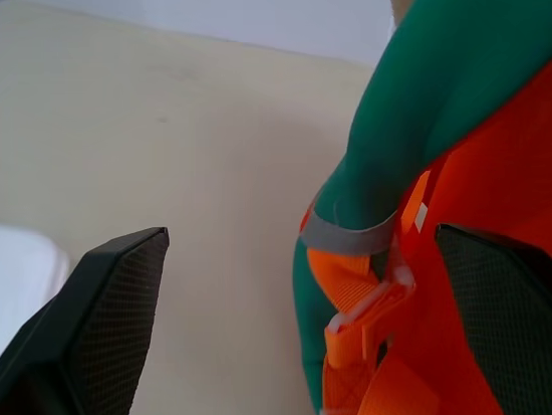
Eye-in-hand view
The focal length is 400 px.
**Where along the depth axis is point <526, 348>, counting from the camera, in cm?**
7.0 centimeters

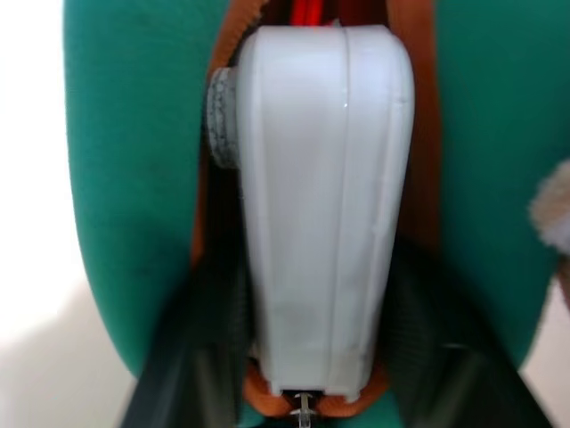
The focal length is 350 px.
**Where along the depth axis is point <511, 294>, counting from the camera, in cm?**
7.2 centimeters

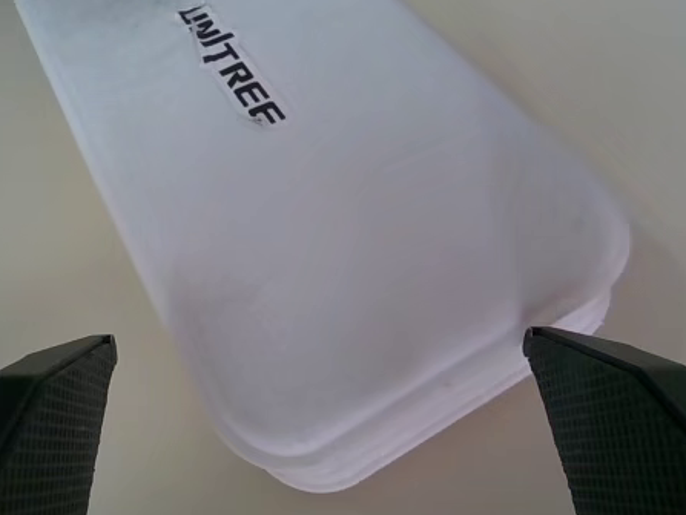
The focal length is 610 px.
**Where along the depth axis is point <126, 11>, counting from the camera, in cm?**
16.4 centimeters

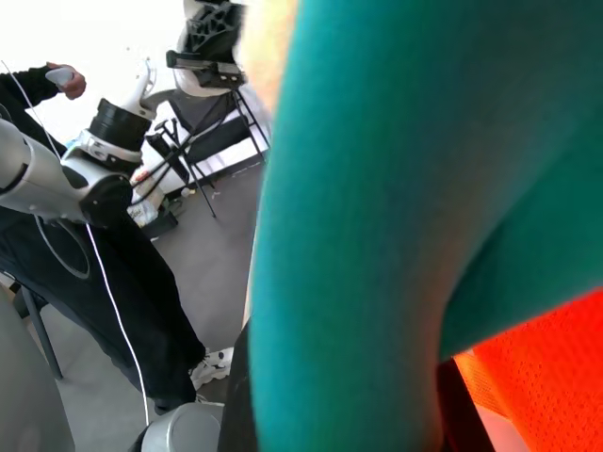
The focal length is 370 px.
**Where along the depth axis is point <319, 189>, counting from the camera, in cm?**
5.2 centimeters

